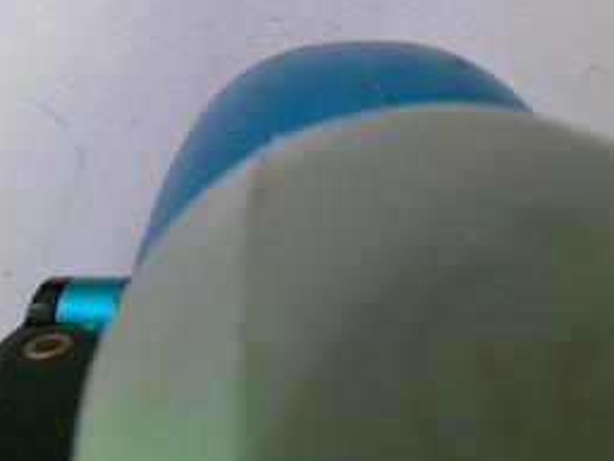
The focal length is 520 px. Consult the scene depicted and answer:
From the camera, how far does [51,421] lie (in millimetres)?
62

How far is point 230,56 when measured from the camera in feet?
0.773

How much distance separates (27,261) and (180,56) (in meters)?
0.113

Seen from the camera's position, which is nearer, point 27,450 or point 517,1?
point 27,450

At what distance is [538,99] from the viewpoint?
22.7 cm

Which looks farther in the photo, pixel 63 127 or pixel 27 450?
pixel 63 127

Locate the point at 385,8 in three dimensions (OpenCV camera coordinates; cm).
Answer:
(3.6, -10.2, 24.0)

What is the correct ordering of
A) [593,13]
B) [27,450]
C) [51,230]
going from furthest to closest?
[593,13]
[51,230]
[27,450]

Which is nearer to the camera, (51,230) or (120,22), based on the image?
(51,230)

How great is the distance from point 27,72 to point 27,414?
0.719 feet

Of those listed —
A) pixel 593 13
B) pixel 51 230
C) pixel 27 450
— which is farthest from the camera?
pixel 593 13

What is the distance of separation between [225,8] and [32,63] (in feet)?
0.306

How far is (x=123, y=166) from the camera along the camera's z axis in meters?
0.223

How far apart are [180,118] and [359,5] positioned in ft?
0.319

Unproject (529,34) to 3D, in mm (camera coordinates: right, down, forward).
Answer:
(99, -87, 235)

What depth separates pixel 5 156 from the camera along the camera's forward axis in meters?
0.225

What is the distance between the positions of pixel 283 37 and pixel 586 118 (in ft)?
0.449

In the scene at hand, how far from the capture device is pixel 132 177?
221 millimetres

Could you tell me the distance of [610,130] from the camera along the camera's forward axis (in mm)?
223

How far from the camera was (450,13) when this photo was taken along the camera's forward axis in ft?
0.783

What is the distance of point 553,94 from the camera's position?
0.228m

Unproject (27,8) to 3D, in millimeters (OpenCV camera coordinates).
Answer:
(-134, -106, 245)

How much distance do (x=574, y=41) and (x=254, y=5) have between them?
145 mm
